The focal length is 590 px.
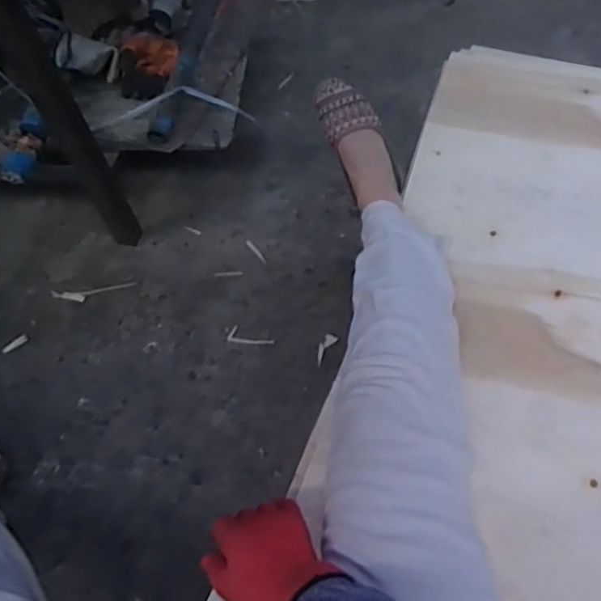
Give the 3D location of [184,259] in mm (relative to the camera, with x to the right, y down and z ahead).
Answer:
(-225, -88, 1225)

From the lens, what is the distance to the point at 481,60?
3.225 feet

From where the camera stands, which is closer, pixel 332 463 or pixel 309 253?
pixel 332 463

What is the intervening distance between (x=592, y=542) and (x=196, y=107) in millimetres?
957

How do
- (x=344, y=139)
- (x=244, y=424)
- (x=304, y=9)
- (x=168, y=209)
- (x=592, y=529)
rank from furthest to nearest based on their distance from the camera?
(x=304, y=9) > (x=168, y=209) > (x=244, y=424) > (x=344, y=139) > (x=592, y=529)

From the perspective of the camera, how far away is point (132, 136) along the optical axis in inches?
44.11

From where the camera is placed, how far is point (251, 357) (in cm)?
108.1

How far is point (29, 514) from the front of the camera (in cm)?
100.9

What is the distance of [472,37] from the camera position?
58.22 inches

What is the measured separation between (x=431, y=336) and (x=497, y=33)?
1155 mm

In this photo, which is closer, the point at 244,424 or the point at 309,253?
the point at 244,424

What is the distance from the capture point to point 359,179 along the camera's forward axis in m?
0.860

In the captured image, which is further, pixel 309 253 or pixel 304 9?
pixel 304 9

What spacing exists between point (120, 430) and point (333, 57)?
1063mm

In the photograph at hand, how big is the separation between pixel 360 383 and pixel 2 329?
851 mm

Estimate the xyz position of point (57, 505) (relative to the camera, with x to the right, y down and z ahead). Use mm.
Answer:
(-368, 315, 1016)

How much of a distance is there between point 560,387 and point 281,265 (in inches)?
25.13

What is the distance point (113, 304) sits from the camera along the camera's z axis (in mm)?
1199

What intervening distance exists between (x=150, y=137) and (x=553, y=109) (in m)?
0.709

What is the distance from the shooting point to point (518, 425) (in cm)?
64.1

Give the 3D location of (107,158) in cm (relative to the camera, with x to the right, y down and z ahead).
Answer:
(-33.8, -25.9, 110.1)

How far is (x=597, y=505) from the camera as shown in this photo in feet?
1.955

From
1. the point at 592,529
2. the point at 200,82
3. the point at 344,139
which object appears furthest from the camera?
the point at 200,82
